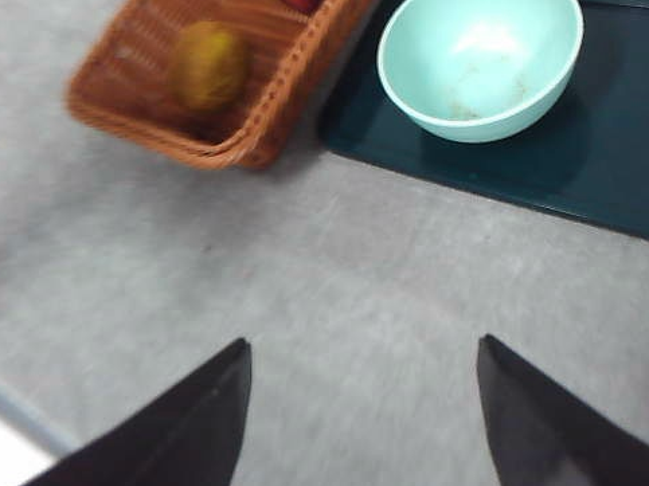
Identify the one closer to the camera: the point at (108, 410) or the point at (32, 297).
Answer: point at (108, 410)
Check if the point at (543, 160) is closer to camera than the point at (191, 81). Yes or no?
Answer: Yes.
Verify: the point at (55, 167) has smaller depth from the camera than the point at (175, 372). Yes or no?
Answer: No.
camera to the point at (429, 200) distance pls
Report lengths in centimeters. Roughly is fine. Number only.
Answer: 39
